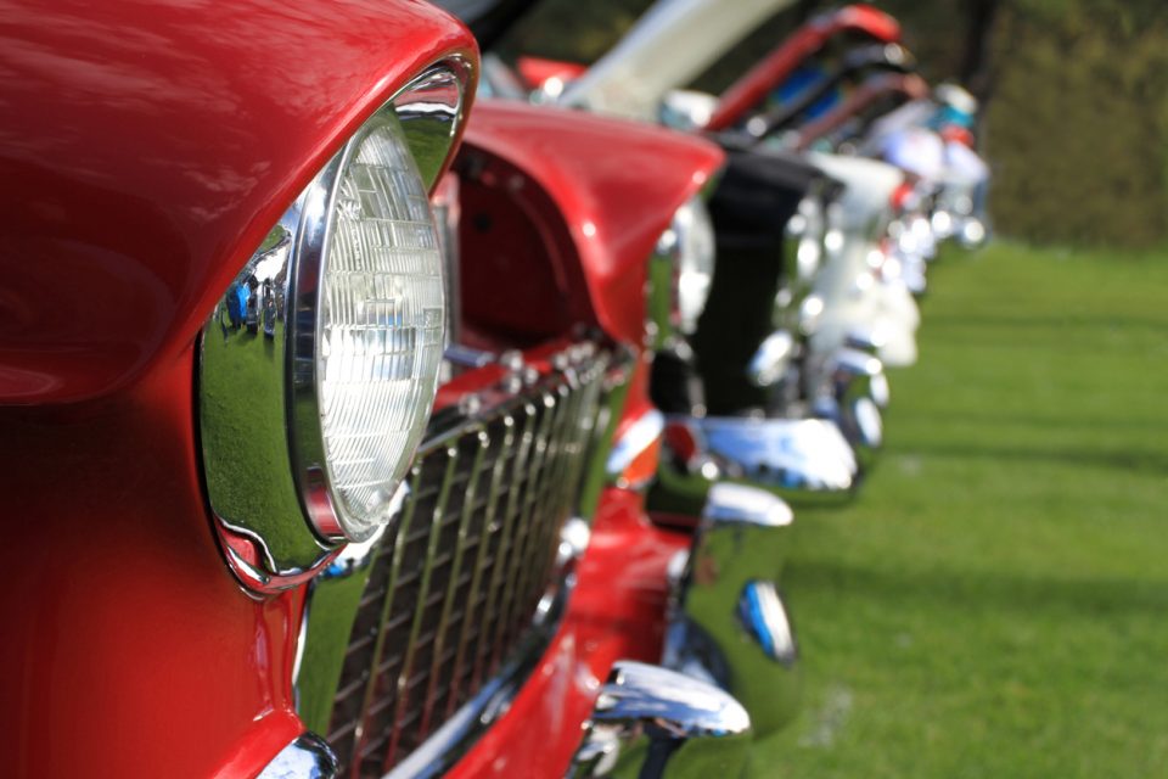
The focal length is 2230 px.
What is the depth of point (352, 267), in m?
0.953
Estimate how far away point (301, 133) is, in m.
0.875
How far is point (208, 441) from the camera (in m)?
0.899
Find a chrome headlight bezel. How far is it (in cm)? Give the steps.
Location: (290, 360)
Edges: (235, 572), (425, 68)
Apparent size = √((425 - 235)² + (572 - 68)²) = 539 px
Actual size ≈ 22.0 cm
Distance = focal length × actual size / apparent size = 2230 × 22.0 / 539 = 91.0 cm
